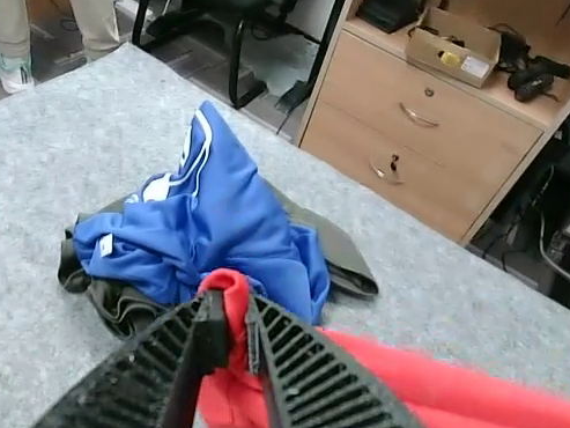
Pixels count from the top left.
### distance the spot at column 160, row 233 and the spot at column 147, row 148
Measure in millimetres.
199

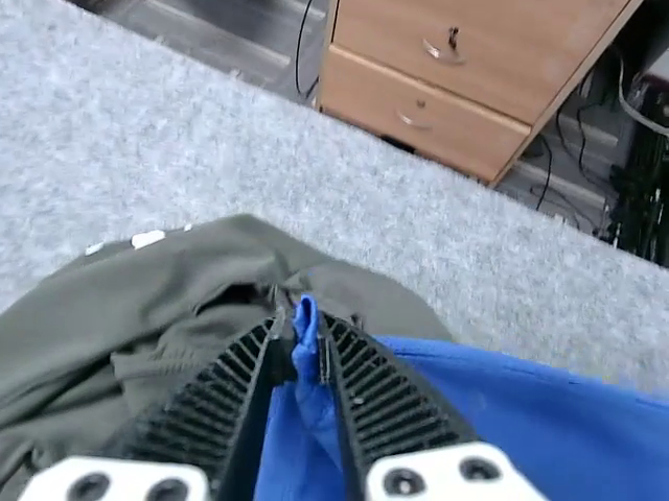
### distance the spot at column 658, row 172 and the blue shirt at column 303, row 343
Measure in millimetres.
1205

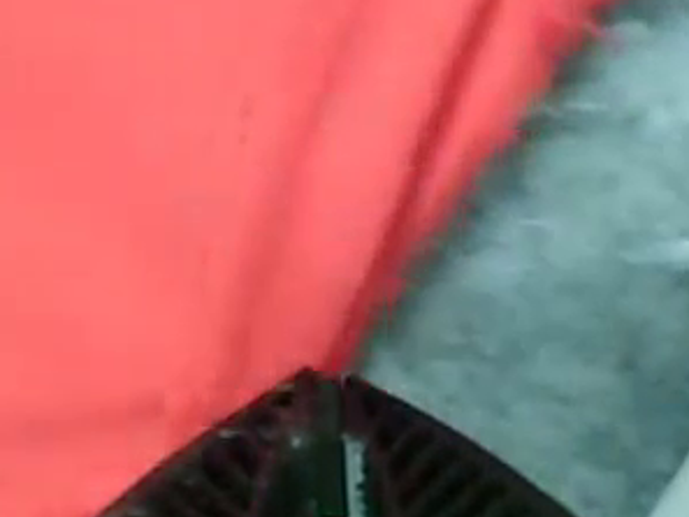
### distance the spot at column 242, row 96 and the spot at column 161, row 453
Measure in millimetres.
48

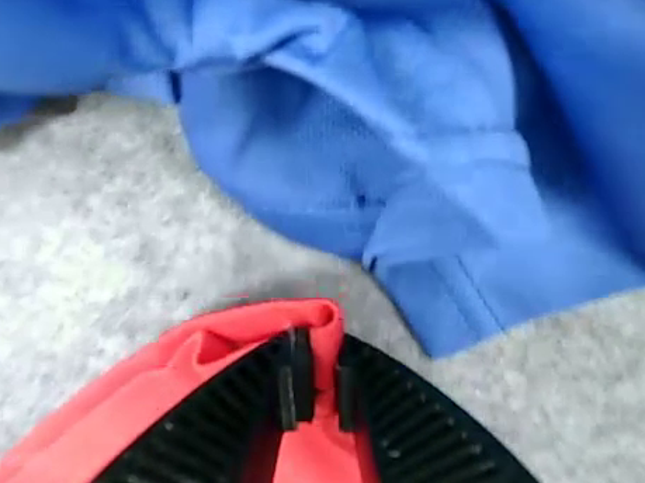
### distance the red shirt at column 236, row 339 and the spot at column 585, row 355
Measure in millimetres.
83

